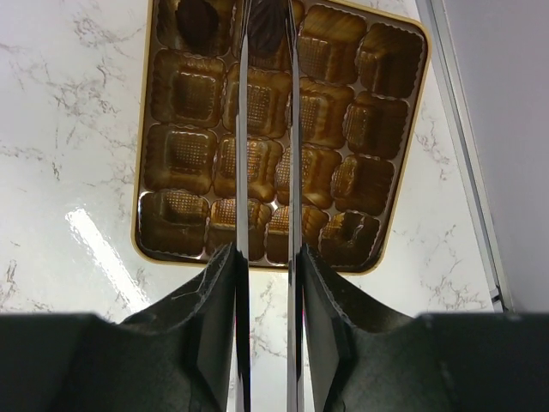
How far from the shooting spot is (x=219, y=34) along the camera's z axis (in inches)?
7.90

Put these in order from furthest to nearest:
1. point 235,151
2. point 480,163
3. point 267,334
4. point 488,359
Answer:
point 480,163, point 267,334, point 235,151, point 488,359

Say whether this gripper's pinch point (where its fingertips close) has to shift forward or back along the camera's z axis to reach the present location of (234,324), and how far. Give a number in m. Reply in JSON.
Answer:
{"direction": "back", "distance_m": 0.022}

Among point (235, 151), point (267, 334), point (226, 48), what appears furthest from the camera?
point (267, 334)

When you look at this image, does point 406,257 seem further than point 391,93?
Yes

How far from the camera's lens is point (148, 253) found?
0.22 meters

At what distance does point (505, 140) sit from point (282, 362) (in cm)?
30.7

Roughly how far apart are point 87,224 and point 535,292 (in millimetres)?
475

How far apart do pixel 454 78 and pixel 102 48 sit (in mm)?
319

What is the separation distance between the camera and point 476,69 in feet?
1.03

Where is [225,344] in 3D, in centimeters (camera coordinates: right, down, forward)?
(-1.5, 4.3, 10.3)

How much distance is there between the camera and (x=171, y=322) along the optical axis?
0.07 metres

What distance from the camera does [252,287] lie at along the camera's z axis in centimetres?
30.1

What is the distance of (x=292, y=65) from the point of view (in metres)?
0.21

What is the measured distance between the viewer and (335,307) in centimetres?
8.1

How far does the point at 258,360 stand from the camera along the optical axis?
320 mm

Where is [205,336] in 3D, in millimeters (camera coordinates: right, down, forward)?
(-15, 29, 74)

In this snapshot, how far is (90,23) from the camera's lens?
22.6 cm

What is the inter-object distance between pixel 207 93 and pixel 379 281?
0.24m

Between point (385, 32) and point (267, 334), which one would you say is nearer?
point (385, 32)

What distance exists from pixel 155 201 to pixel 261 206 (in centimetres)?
7.0

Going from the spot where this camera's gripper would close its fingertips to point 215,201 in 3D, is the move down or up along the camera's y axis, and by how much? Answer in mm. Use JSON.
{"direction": "up", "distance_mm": 24}

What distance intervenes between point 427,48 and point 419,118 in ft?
0.27

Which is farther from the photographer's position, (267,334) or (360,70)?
(267,334)

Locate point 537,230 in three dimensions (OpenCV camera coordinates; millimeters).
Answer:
(272, 24, 341)

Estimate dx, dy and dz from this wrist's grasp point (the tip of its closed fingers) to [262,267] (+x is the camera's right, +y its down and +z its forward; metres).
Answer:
(-0.006, 0.022, 0.087)

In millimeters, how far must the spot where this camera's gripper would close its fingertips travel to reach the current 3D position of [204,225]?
95
